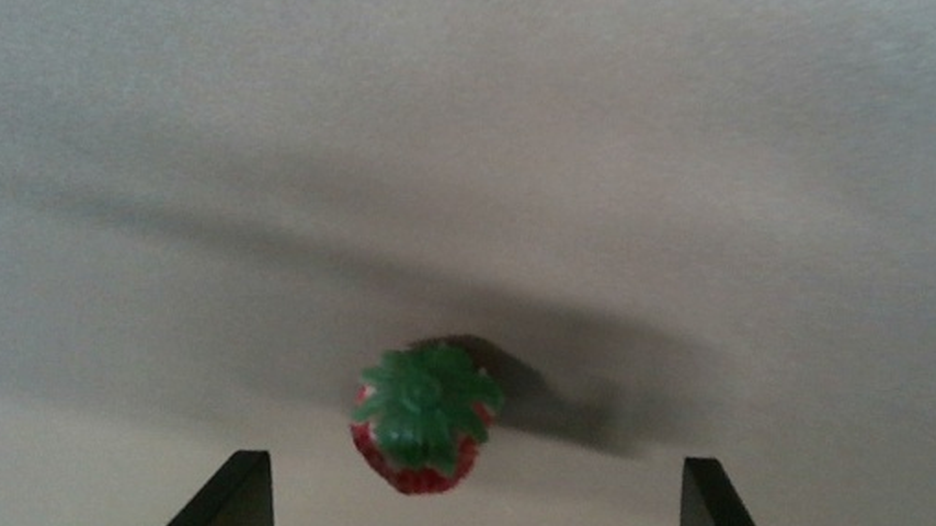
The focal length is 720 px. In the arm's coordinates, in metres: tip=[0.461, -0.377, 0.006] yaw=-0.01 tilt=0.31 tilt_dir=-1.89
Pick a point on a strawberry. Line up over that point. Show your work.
Strawberry: pixel (429, 405)
Going straight down, the gripper lands at: (484, 465)
Offset right in the image ≈ -0.009 m
Offset up in the image ≈ 0.025 m
Image right, in the arm's axes = (cos(yaw), sin(yaw)) = (cos(-0.01), sin(-0.01)) = (1.000, -0.010)
Image up, in the arm's axes = (-sin(yaw), cos(yaw)) = (0.010, 1.000)
Move = offset right · image right + offset up · image up = -0.009 · (1.000, -0.010) + 0.025 · (0.010, 1.000) = (-0.009, 0.025) m
Goal = tip + move = (0.461, -0.377) + (-0.009, 0.025) = (0.452, -0.352) m
Length of the move = √((-0.009)² + 0.025²) = 0.027 m
Lined up before moving (within 0.02 m)? 0.027 ≥ 0.02, so no
